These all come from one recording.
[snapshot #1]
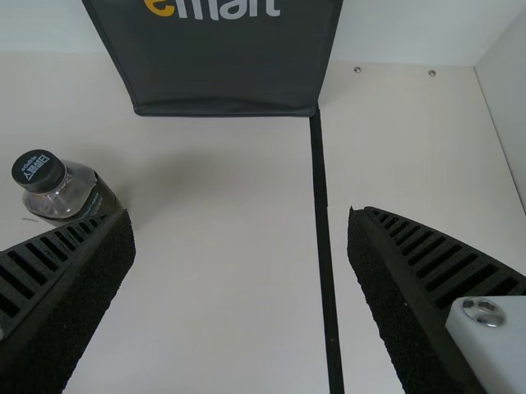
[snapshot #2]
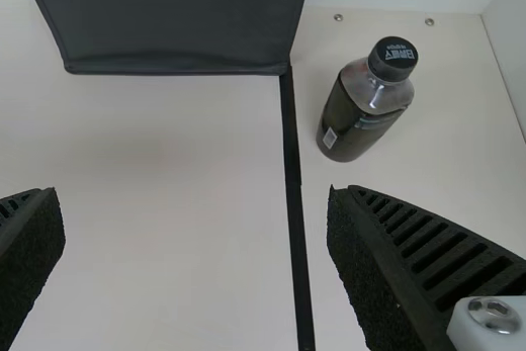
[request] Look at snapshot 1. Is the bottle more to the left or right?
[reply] Left.
